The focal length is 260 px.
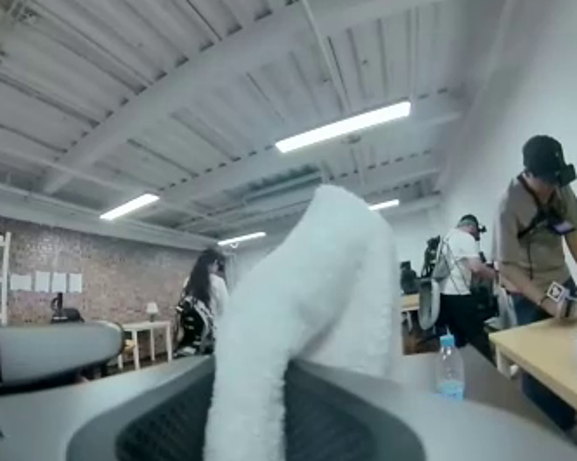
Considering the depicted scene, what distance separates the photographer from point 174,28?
1545 mm

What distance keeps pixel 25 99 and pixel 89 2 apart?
1309mm

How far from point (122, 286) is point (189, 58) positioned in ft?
13.44

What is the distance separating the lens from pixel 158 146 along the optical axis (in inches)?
115.58

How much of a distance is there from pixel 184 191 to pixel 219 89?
2139 millimetres

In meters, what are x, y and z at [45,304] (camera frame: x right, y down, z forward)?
(-3.515, 1.134, 2.827)

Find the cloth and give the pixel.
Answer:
[295, 338]

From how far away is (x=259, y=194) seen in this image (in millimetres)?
4589

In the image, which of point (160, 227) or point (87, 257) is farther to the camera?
point (160, 227)

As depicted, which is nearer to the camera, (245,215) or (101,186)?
(101,186)

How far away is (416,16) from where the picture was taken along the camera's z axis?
1.75 m

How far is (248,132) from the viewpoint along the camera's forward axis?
306.8 centimetres

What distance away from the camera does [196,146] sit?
313.9 cm

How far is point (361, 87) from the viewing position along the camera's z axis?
2.61m

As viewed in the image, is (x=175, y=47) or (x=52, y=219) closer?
(x=175, y=47)

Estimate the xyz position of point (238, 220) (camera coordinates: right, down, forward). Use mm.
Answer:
(-974, -185, 5019)

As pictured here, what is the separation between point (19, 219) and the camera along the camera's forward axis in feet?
8.48

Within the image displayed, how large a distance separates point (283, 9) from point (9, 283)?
4536mm
